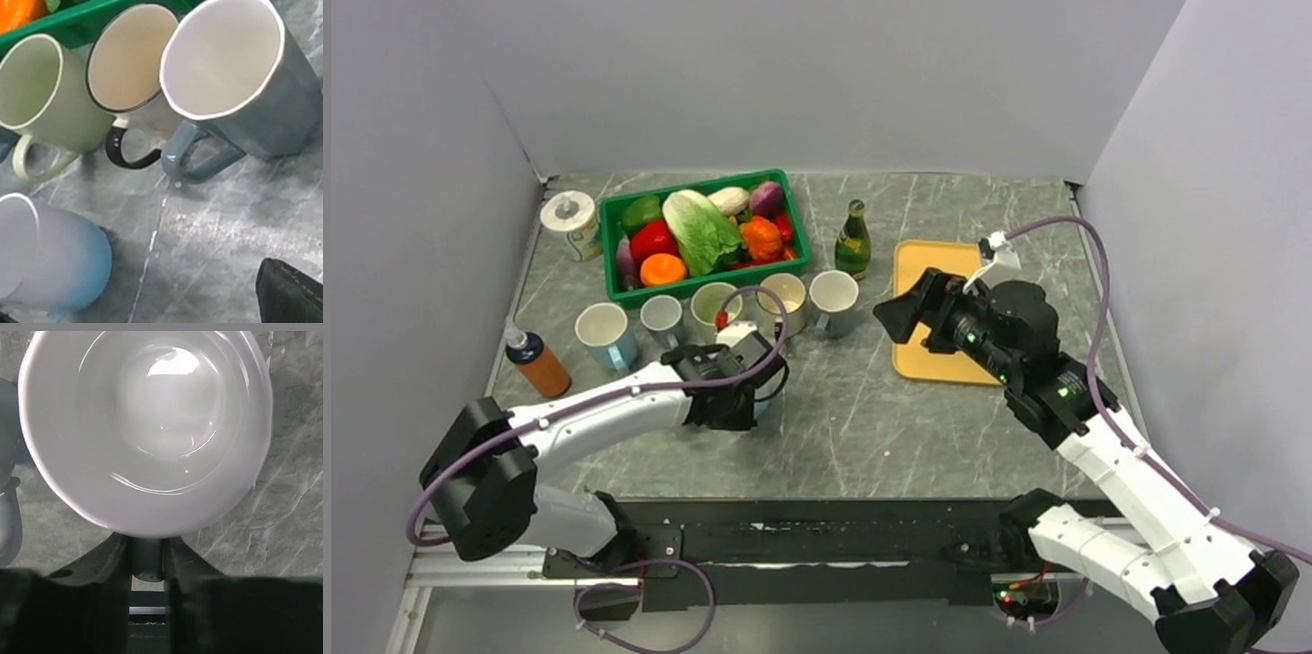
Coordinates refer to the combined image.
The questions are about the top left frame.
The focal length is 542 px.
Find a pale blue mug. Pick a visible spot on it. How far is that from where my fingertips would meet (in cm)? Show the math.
Where the fingertips would meet: pixel (101, 271), depth: about 14.9 cm
Pale blue mug: pixel (46, 255), depth: about 41.4 cm
Forward = object depth - fingertip depth = 41.4 - 14.9 = 26.5 cm
Right of the fingertips: about -5.2 cm
Down from the fingertips: about 2.0 cm
Total distance = sqrt(forward^2 + right^2 + down^2) = sqrt(26.5^2 + (-5.2)^2 + 2.0^2) = 27.1 cm
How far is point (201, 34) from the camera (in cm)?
34.8
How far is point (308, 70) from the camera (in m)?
0.341
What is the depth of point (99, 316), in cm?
46.9
